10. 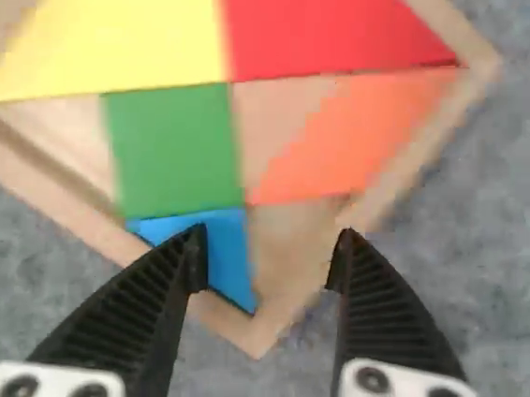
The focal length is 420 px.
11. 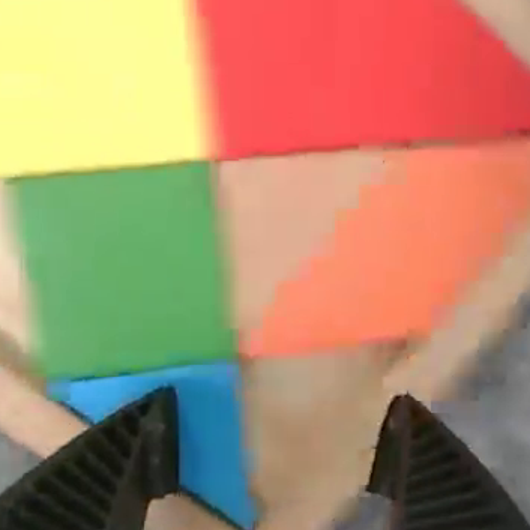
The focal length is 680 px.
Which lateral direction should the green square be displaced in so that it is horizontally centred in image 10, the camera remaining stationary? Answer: right
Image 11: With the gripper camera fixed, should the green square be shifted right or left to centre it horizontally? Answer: right
